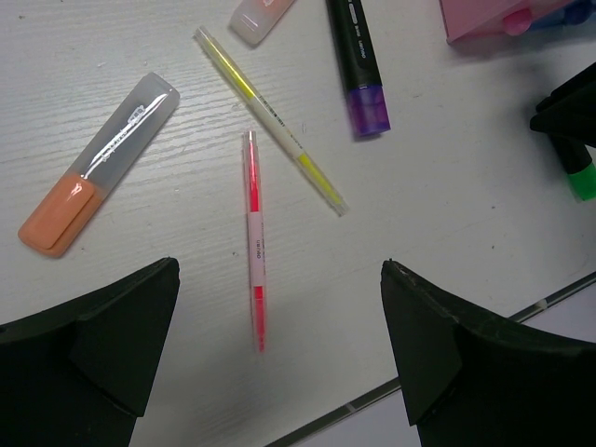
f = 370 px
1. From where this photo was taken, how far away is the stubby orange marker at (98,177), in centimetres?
19.9 cm
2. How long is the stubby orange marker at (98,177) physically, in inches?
4.6 in
